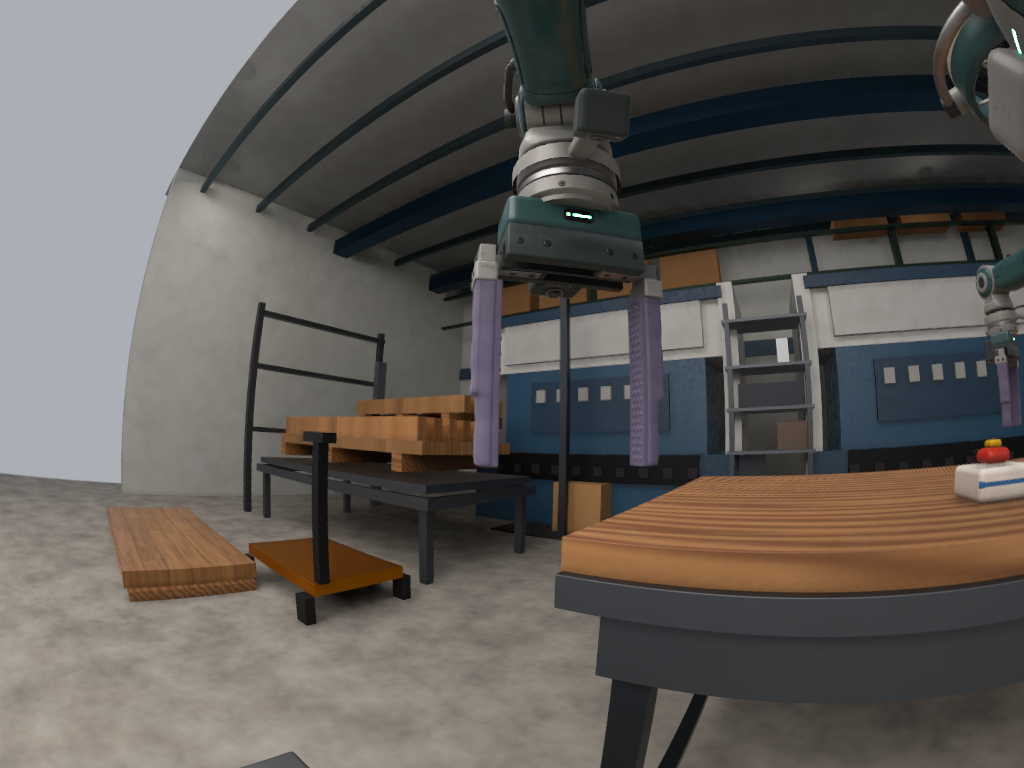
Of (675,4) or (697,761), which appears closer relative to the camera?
(697,761)

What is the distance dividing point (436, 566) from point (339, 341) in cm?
496.5

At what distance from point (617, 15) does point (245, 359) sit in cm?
620.9

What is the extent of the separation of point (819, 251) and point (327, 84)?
23.948ft

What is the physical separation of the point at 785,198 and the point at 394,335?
7058 millimetres

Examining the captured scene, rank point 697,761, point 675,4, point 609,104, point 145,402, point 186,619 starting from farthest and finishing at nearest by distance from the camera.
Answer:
point 145,402, point 675,4, point 186,619, point 697,761, point 609,104

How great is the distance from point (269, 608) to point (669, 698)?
1973mm

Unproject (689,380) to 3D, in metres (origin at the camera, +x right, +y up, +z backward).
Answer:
(1.850, 0.036, -4.227)

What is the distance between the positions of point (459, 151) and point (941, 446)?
6238mm

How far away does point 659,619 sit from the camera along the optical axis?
445 mm

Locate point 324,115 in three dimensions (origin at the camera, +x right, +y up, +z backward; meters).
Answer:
(-2.176, 3.116, -3.989)

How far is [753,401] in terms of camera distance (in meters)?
3.644

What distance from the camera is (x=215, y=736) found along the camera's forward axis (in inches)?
29.83

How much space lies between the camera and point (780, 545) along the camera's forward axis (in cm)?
41.9

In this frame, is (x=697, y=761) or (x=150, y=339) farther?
(x=150, y=339)

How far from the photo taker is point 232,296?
5.246 m

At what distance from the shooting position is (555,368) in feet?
16.951

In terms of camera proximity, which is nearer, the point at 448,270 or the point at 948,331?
the point at 948,331

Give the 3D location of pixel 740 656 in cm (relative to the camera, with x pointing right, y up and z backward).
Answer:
(28.9, -34.5, -41.4)

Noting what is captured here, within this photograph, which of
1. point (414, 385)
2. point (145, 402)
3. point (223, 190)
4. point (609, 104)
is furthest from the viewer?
point (414, 385)

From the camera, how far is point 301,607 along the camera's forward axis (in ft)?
5.744

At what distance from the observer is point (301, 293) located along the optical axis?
625.0 cm

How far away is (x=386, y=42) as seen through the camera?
3044mm
